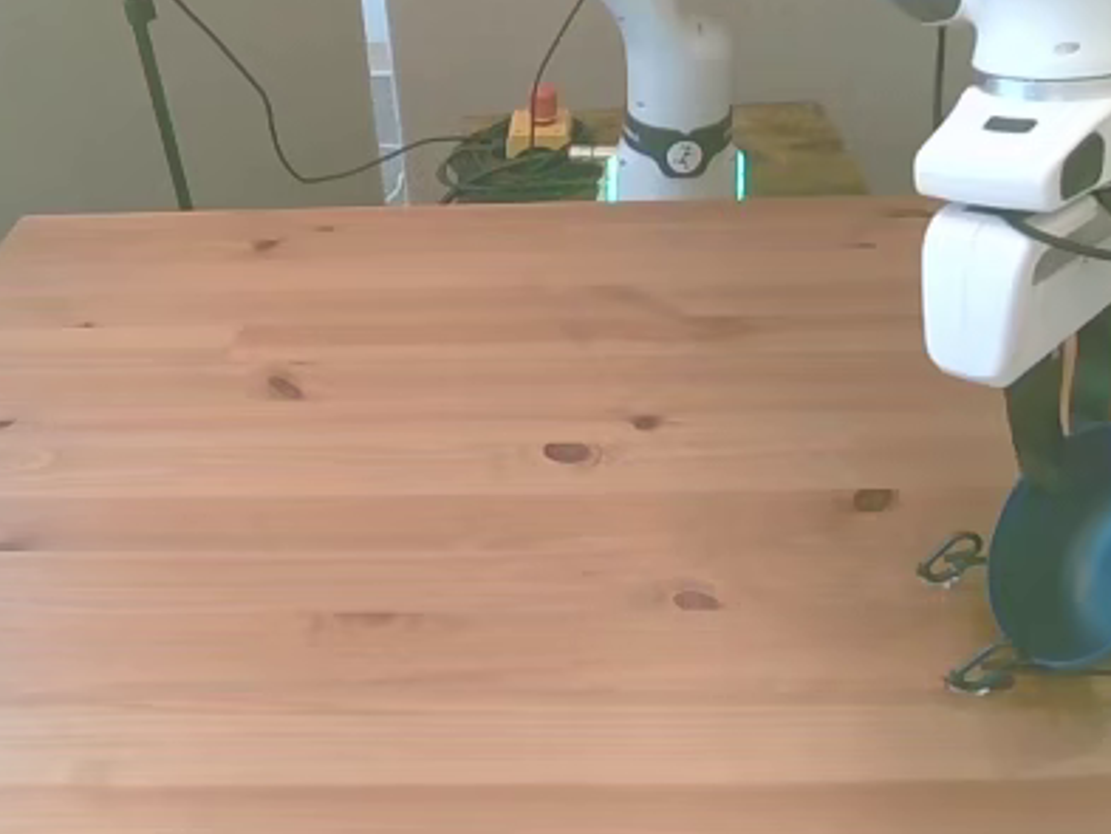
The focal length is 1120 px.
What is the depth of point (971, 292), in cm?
47.7
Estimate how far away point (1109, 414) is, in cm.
58.2
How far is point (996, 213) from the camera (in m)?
0.47
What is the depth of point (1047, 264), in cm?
49.4
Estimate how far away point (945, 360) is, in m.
0.50
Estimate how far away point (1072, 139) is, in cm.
45.8
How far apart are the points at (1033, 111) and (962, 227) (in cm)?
5.9
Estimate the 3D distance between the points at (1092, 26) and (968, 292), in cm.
12.0
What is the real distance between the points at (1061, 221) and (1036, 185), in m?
0.03
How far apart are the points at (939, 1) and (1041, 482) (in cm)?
24.4
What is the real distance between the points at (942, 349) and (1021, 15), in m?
0.15
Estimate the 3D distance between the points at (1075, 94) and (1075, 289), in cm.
9.3
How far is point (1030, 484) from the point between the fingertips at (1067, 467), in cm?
3.3
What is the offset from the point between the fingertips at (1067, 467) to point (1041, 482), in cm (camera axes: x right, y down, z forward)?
-2.5, 0.3, -2.5
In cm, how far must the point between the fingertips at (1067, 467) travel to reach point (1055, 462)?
4.3
